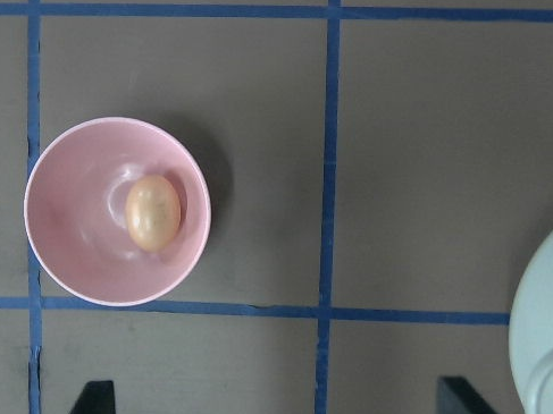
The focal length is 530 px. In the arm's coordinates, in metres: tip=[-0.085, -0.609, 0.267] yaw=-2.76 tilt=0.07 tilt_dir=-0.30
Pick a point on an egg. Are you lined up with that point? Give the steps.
Egg: at (153, 203)
Going straight down, the gripper lands at: (265, 253)
Gap right in the image ≈ -0.084 m
Gap up in the image ≈ 0.043 m
Image right, in the arm's axes = (cos(yaw), sin(yaw)) = (cos(-2.76), sin(-2.76)) = (-0.928, -0.372)
Image up, in the arm's axes = (-sin(yaw), cos(yaw)) = (0.372, -0.928)
Move = gap right × image right + gap up × image up = -0.084 × (-0.928, -0.372) + 0.043 × (0.372, -0.928) = (0.094, -0.009) m
Target = tip + move = (-0.085, -0.609) + (0.094, -0.009) = (0.009, -0.618) m
Length of the move = √(0.094² + (-0.009)²) = 0.094 m
Lined up (within 0.02 m)? 0.094 ≥ 0.02, so no
